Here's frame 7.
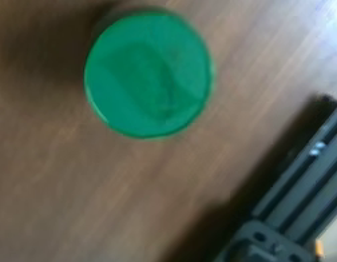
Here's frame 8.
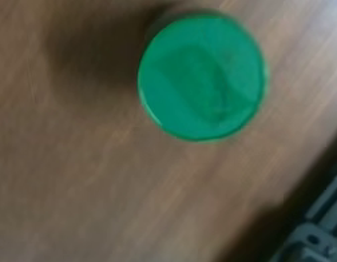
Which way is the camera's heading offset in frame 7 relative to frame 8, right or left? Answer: right
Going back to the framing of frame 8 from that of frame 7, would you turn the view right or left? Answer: left
